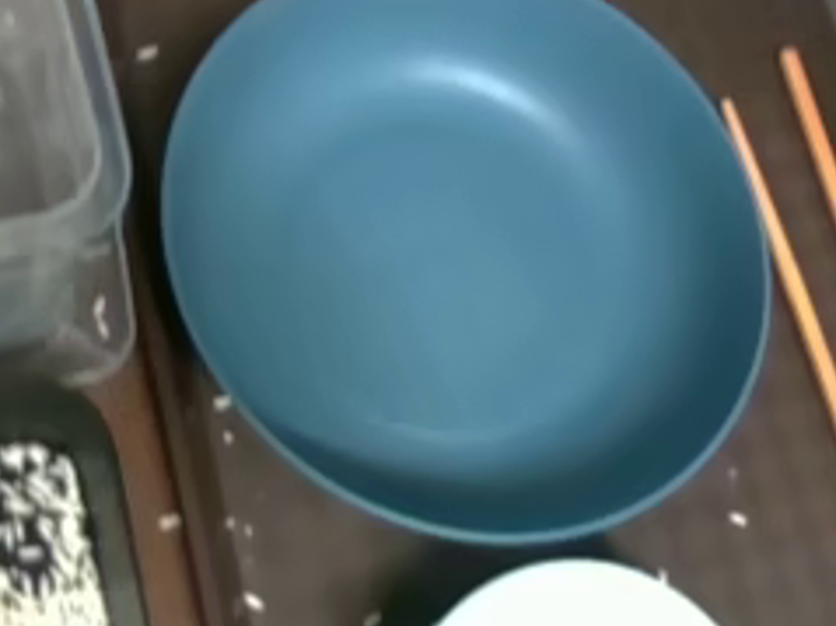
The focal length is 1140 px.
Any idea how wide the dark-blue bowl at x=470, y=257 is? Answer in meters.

0.198 m.

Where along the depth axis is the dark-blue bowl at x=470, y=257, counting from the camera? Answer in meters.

0.401 m.

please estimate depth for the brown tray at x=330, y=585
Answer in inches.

14.1 in.

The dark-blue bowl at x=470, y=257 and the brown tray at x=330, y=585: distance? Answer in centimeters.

12.5 cm.

